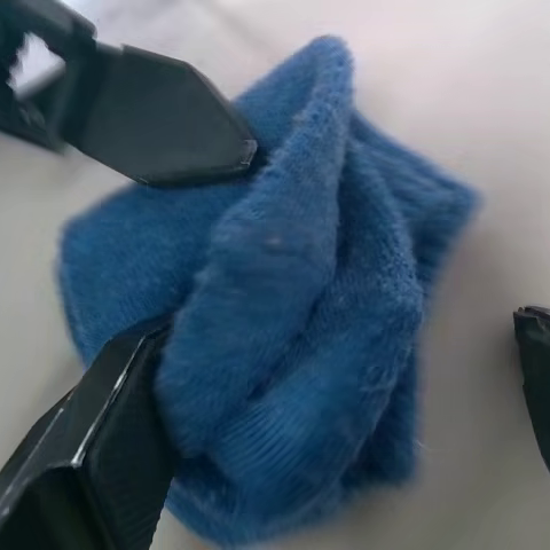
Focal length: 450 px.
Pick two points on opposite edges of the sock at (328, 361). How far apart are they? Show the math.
True size ~ 8.1 cm
Opposite edges: (198, 187), (412, 474)
Size in pixels = sqrt((412 - 198)**2 + (474 - 187)**2) = 358 px
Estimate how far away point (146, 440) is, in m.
0.067
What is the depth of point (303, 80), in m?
0.100
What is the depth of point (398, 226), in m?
0.085
